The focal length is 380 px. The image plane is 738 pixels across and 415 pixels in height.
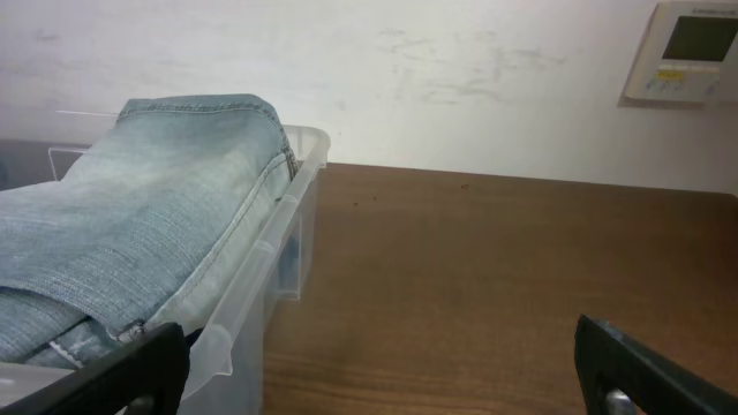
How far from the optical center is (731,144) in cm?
56.4

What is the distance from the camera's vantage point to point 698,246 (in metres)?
0.464

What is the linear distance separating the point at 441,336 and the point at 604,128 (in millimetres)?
454

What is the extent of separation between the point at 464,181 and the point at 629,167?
10.53 inches

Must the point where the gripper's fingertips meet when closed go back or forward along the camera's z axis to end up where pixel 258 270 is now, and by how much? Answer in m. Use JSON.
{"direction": "forward", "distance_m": 0.083}

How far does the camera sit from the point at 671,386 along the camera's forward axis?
60 millimetres

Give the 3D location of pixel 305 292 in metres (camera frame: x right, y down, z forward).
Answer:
(-0.058, 0.083, 0.360)

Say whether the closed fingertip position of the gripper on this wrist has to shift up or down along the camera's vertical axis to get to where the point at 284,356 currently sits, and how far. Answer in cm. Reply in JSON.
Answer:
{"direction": "down", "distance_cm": 8.4}

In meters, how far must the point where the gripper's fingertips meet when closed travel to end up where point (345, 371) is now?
0.211

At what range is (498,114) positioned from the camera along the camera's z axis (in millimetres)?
572

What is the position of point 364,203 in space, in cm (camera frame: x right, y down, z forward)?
(-0.1, -0.4, 51.5)

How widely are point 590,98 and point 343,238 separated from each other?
1.390ft

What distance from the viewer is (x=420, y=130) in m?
0.595

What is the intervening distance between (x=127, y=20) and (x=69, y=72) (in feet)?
0.467

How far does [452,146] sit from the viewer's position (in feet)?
1.979

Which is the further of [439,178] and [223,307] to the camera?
[439,178]

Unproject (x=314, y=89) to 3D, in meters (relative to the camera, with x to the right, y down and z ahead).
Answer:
(-0.079, -0.180, 0.577)

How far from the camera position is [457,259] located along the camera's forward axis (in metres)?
0.415

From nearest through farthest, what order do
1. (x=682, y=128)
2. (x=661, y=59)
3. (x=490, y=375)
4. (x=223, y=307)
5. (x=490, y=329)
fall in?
(x=223, y=307), (x=490, y=375), (x=490, y=329), (x=661, y=59), (x=682, y=128)

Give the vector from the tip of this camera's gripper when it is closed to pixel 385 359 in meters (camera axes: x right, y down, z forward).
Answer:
(0.016, 0.087, 0.202)

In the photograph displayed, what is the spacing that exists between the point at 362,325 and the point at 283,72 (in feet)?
1.346

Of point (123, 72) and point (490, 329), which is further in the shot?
point (123, 72)

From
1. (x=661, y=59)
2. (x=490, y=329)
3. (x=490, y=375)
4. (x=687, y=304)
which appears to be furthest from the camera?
(x=661, y=59)

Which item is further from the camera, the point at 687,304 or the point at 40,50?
the point at 40,50

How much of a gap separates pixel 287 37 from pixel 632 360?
572 millimetres

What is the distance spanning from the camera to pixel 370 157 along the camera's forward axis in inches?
24.56

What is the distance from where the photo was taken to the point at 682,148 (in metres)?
0.573
